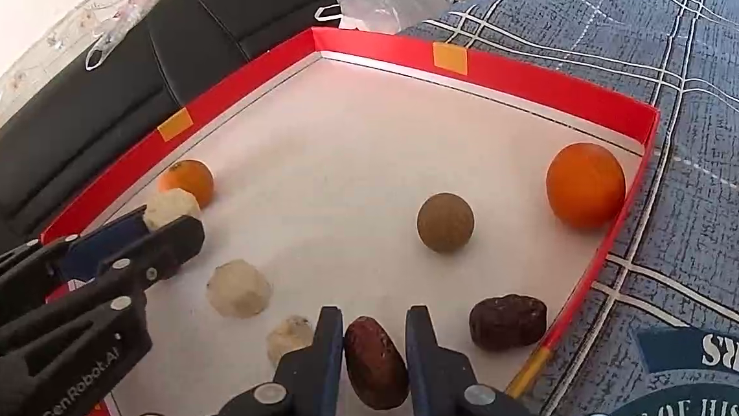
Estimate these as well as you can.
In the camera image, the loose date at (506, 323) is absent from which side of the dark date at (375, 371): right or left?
Left.
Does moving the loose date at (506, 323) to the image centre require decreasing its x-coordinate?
Yes.
